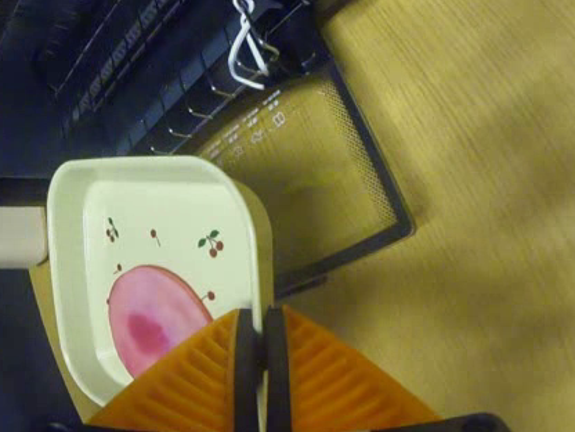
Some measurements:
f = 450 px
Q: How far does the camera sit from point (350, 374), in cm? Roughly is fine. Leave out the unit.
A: 11
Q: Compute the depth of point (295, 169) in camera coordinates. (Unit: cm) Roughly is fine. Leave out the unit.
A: 29
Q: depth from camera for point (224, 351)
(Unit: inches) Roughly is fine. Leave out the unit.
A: 5
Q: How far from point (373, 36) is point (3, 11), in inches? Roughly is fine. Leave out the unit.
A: 8
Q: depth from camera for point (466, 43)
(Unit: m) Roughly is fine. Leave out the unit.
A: 0.21
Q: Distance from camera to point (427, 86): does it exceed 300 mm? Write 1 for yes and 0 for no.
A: 0
